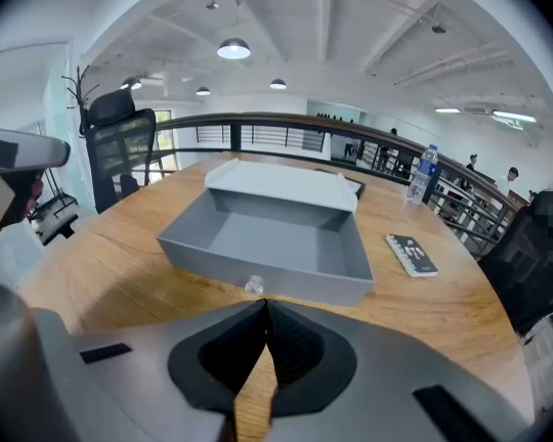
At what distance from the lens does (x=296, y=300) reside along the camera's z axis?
170 mm

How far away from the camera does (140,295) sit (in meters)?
0.140

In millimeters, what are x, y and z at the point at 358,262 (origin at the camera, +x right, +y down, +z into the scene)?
(102, 51, 175)

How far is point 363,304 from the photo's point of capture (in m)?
0.168

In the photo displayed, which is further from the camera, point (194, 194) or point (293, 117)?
point (293, 117)

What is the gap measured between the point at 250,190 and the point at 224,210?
0.072 meters

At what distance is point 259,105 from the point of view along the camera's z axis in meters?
5.116

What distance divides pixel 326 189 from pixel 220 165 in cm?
47.6

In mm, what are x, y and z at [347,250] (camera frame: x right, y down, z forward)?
(104, 42, 213)

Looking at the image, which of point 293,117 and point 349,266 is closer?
point 349,266

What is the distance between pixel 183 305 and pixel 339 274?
0.653 ft

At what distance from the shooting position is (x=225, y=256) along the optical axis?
15.0 centimetres

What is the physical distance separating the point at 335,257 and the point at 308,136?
245.19 inches

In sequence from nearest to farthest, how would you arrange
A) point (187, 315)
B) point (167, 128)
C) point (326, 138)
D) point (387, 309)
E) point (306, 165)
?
point (187, 315), point (387, 309), point (306, 165), point (167, 128), point (326, 138)

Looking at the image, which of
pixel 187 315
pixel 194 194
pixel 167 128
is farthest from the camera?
pixel 167 128

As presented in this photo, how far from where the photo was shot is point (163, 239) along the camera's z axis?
14.7 centimetres

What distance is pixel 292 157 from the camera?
0.862m

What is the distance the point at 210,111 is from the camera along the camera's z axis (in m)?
5.395

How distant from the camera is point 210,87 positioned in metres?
4.743

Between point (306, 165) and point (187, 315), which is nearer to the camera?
point (187, 315)

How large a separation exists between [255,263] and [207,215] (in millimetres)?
141

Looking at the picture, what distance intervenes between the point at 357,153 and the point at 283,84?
3.482 metres

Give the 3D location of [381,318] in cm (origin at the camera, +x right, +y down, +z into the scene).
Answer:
(13.1, 12.0, 15.1)
